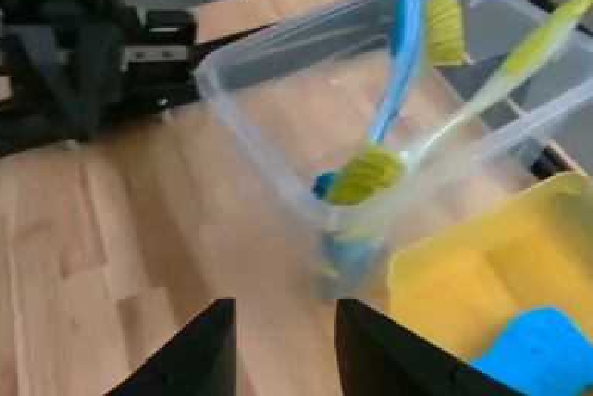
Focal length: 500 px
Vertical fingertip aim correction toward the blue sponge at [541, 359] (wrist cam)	down
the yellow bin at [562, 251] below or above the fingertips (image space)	above
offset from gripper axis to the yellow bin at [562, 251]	25.8 centimeters to the right and 10.9 centimeters down
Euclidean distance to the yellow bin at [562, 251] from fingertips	40.6 centimeters
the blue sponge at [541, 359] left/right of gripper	right
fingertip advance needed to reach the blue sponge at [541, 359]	20.6 centimeters
